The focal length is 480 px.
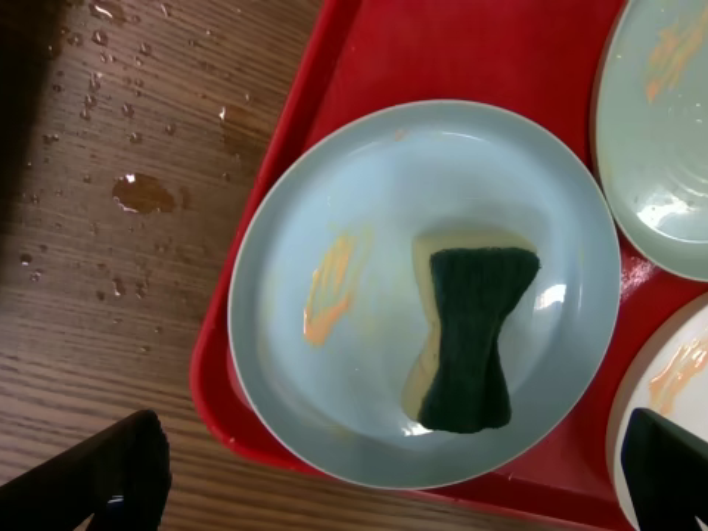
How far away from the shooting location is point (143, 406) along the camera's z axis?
22.7 centimetres

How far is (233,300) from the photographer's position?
202mm

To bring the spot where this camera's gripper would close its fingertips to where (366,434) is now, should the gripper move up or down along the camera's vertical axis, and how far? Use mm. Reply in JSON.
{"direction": "down", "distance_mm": 51}

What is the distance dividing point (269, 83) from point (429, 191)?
83 mm

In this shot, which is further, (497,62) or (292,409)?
(292,409)

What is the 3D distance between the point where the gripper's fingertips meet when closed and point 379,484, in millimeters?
153

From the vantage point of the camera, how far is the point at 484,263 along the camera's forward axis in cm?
19.6

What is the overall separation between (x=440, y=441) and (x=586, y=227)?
0.426 ft

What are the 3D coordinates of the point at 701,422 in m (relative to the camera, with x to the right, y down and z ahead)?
(0.217, 0.098, 0.279)

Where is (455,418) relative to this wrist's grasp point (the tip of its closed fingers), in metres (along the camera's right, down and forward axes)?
(0.038, 0.035, 0.118)

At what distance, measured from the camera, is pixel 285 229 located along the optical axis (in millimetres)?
210

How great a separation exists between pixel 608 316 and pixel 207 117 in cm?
20.5

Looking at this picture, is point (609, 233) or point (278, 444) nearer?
point (609, 233)

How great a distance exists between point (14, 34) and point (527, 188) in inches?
8.40

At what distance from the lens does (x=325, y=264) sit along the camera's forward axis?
8.66 inches

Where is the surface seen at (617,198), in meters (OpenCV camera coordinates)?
(0.132, -0.034, 0.229)

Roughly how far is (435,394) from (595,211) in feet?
0.365

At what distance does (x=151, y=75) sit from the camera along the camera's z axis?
0.639 feet

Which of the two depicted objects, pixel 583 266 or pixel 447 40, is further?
pixel 583 266

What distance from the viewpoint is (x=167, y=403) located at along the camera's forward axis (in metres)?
0.228

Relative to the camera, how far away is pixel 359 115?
20.7 centimetres

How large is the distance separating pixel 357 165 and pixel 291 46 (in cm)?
5.5

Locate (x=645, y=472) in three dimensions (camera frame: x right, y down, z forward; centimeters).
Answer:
(5.3, 3.8, 8.3)

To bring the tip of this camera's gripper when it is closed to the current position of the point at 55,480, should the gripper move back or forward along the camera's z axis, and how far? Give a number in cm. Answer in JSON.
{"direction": "back", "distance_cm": 2.5}

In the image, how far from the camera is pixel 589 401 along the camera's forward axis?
0.260m
